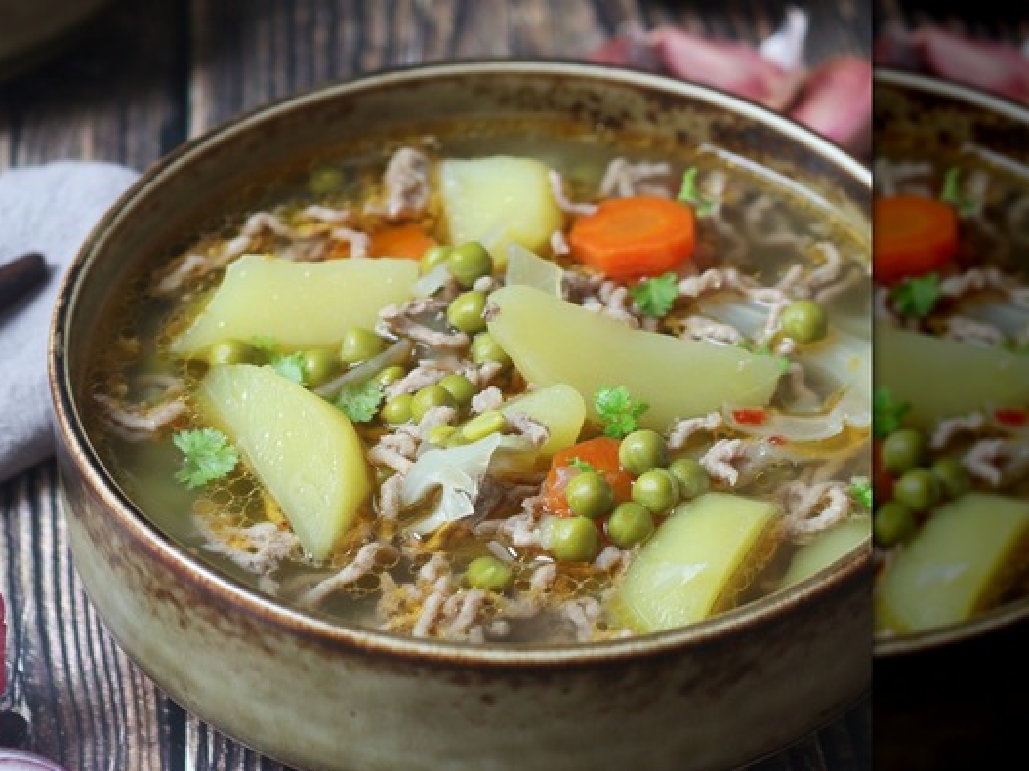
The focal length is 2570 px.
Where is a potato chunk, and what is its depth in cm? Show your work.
Pixel: (625, 358)
Endpoints: (491, 323), (772, 397)
Size in the image = sqrt((772 - 491)^2 + (397 - 323)^2) = 291 px
Actual size: about 5.7 cm
Depth = focal length * actual size / size in the image = 2570 * 5.7 / 291 = 50.3 cm
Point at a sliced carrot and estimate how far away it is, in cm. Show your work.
Pixel: (635, 237)
Endpoints: (569, 243), (694, 229)
Size in the image = sqrt((694 - 569)^2 + (243 - 229)^2) = 126 px
Actual size: about 2.7 cm
Depth = focal length * actual size / size in the image = 2570 * 2.7 / 126 = 55.1 cm
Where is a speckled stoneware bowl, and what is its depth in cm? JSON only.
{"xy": [442, 682], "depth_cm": 45.7}
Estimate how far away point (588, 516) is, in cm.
48.4
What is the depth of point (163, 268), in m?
0.538
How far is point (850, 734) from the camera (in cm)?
48.9
